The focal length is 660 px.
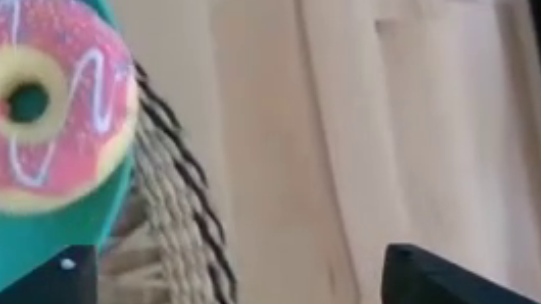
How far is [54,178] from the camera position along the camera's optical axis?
0.740 feet

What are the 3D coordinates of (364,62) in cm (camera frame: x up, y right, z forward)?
(4.5, 4.5, 34.0)

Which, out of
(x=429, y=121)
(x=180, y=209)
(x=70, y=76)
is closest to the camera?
(x=70, y=76)

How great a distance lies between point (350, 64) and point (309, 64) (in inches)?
0.86

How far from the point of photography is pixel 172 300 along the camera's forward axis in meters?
0.280

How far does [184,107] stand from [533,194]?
0.190 metres

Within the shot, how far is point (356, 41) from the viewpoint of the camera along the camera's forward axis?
0.340 meters

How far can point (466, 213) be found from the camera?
1.132 feet

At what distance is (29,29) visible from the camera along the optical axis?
0.230m

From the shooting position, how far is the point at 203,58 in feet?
1.015

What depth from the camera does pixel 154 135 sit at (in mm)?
292

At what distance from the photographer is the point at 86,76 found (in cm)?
22.8

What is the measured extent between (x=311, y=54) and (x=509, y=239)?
138 millimetres

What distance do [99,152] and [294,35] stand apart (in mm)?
136

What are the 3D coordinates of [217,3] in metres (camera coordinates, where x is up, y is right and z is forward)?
(0.071, -0.026, 0.317)

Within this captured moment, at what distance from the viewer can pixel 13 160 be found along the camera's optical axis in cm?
22.4

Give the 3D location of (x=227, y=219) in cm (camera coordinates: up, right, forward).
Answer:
(-3.0, -2.0, 29.9)

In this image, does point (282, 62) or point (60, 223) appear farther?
point (282, 62)

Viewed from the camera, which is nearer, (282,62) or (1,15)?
(1,15)

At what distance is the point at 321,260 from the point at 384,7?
0.440 ft

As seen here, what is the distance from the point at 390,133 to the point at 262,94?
69 millimetres

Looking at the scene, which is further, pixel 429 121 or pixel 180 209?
pixel 429 121

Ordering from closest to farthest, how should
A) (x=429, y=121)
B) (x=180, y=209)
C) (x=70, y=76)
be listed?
(x=70, y=76)
(x=180, y=209)
(x=429, y=121)
